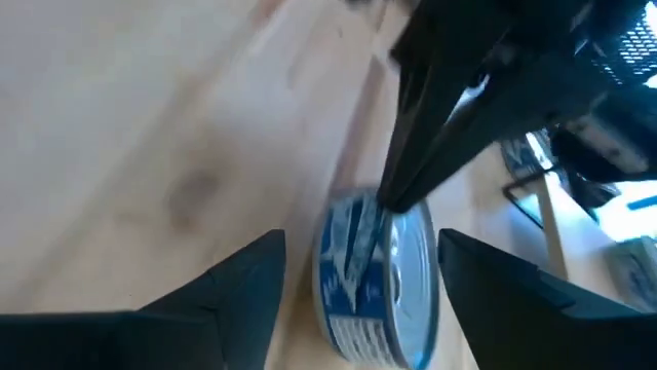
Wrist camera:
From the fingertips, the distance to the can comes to 0.6 inches.
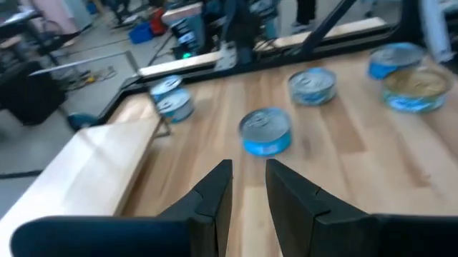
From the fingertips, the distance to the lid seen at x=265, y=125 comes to 10.8 inches.
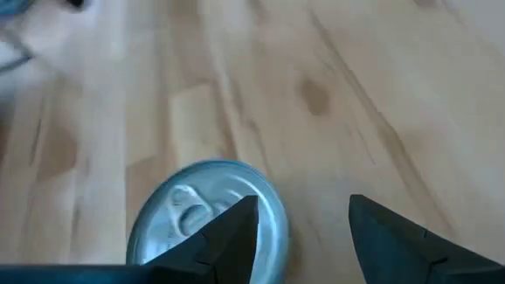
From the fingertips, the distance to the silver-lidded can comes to 2.4 inches.
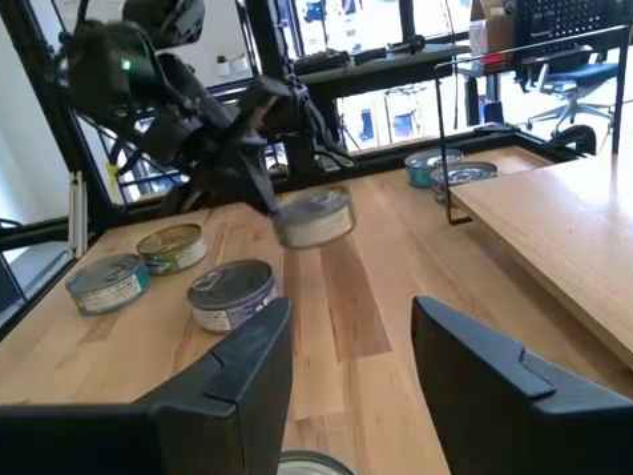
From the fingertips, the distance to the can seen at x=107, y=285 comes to 17.5 inches.
